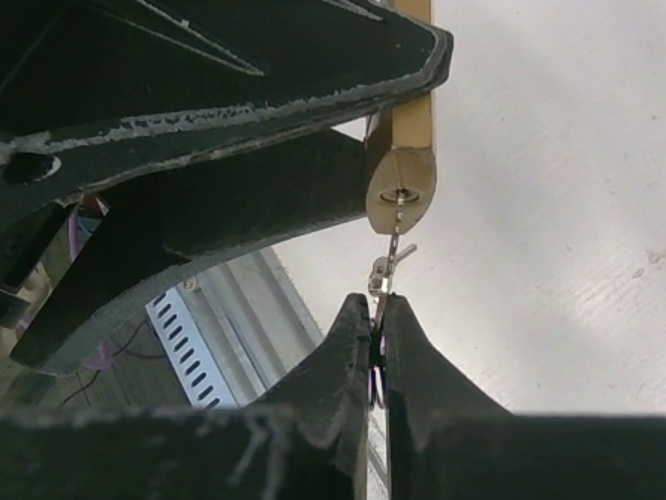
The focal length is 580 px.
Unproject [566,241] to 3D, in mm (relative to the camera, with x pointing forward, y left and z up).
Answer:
(339, -140, 5)

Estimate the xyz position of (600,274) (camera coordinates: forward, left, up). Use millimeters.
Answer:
(328, -157, -15)

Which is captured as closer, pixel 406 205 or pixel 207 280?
pixel 406 205

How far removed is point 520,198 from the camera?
355mm

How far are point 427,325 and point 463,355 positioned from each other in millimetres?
30

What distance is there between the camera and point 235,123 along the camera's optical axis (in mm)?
114

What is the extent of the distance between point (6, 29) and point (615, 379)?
324 mm

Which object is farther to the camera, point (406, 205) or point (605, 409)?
point (605, 409)

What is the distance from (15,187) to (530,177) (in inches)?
12.00

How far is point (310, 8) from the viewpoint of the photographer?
12.2 centimetres

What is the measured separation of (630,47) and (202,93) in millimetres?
310

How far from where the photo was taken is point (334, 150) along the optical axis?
0.176 metres

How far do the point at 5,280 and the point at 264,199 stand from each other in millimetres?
73

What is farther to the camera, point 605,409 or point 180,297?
point 180,297

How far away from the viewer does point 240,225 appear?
17.2 centimetres

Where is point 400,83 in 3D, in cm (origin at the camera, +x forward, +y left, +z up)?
(11.6, -1.4, 3.4)

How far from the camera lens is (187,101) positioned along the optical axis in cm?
11.7

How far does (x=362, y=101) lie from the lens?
4.63 inches

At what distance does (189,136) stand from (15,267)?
8.4 cm

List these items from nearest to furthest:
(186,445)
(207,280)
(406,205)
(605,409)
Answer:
(186,445)
(406,205)
(605,409)
(207,280)

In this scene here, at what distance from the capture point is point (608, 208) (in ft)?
1.081

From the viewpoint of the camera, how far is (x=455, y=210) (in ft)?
1.229

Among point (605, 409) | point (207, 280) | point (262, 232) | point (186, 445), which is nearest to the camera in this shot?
point (186, 445)
